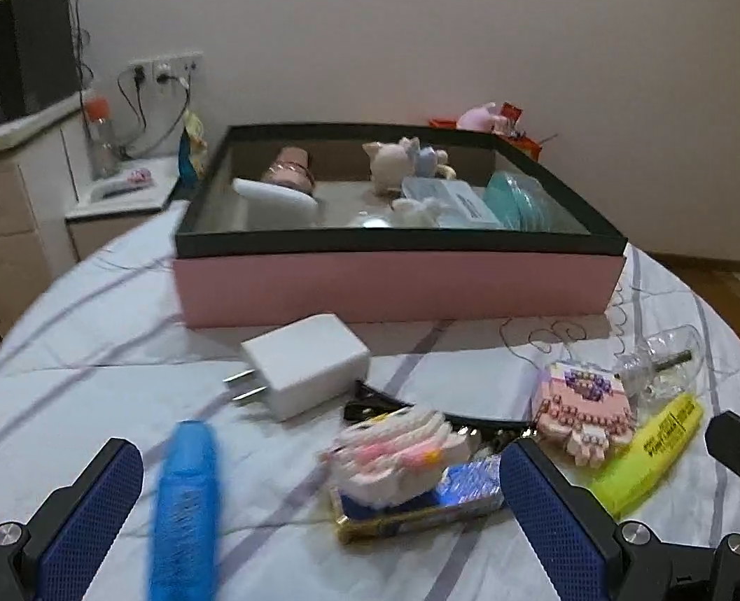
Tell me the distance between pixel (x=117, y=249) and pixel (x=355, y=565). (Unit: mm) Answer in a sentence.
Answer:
The actual distance between pixel (x=117, y=249) and pixel (x=355, y=565) is close to 283 millimeters.
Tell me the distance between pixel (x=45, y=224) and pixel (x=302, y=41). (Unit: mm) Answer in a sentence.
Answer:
The actual distance between pixel (x=45, y=224) and pixel (x=302, y=41) is close to 905 millimeters.
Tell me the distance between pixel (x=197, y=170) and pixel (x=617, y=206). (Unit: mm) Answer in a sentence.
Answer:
The actual distance between pixel (x=197, y=170) and pixel (x=617, y=206) is close to 1709 millimeters.
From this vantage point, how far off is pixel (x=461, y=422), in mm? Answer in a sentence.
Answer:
The distance from the camera to pixel (x=461, y=422) is 184 millimeters.
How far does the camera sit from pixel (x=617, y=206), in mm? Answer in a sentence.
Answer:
In this image, the depth of pixel (x=617, y=206) is roughly 1685 millimeters.
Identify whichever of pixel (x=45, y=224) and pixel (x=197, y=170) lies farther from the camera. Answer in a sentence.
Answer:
From the camera's viewpoint, the farther of pixel (x=45, y=224) and pixel (x=197, y=170) is pixel (x=197, y=170).
